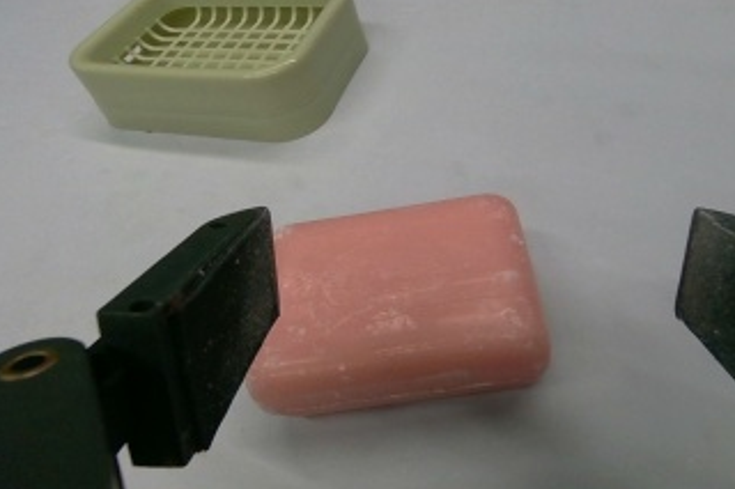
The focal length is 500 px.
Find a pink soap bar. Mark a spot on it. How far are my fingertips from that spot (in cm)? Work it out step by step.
Where the fingertips would meet: at (475, 244), depth ≈ 11.2 cm
Pink soap bar: at (409, 324), depth ≈ 12.4 cm
Forward = object depth − fingertip depth = 12.4 − 11.2 = 1.2 cm
Right of the fingertips ≈ -1.5 cm
Down from the fingertips ≈ 2.1 cm
Straight-line distance = √(forward² + right² + down²) = √(1.2² + (-1.5)² + 2.1²) = 2.8 cm
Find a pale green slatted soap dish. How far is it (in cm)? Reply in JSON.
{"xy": [212, 33], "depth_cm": 26.0}
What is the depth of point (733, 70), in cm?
21.0
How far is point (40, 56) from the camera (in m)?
0.30
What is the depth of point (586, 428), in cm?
13.1
